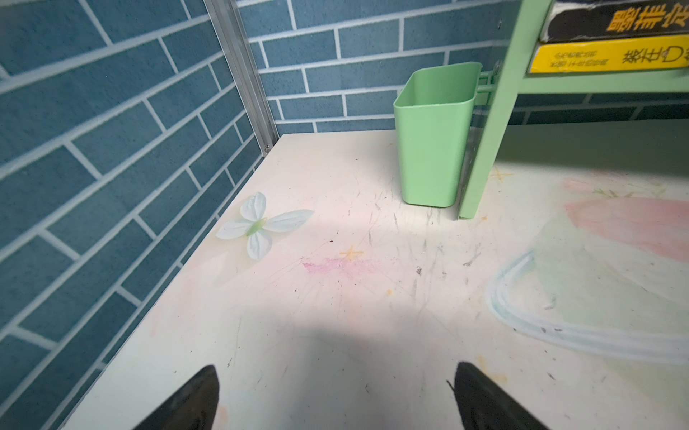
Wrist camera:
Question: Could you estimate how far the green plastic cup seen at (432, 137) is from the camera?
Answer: approx. 8.0 inches

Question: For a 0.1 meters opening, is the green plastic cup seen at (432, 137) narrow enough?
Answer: yes

